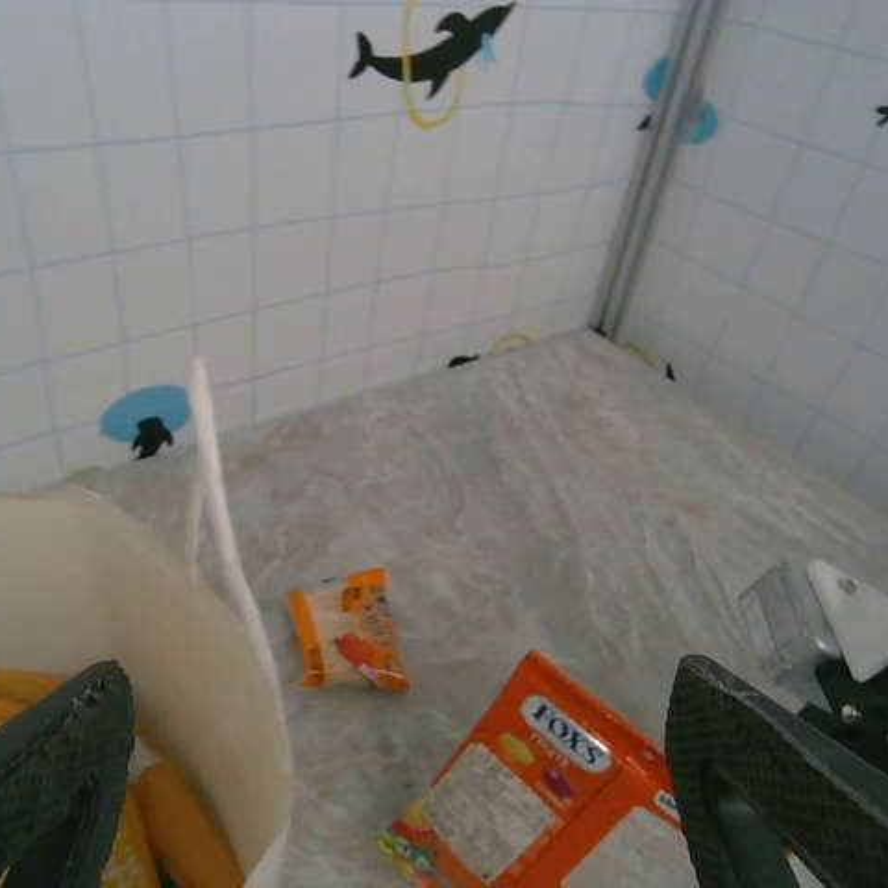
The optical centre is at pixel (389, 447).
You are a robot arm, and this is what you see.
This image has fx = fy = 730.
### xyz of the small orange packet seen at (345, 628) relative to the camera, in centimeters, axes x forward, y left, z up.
[51.8, 3.2, -12.9]

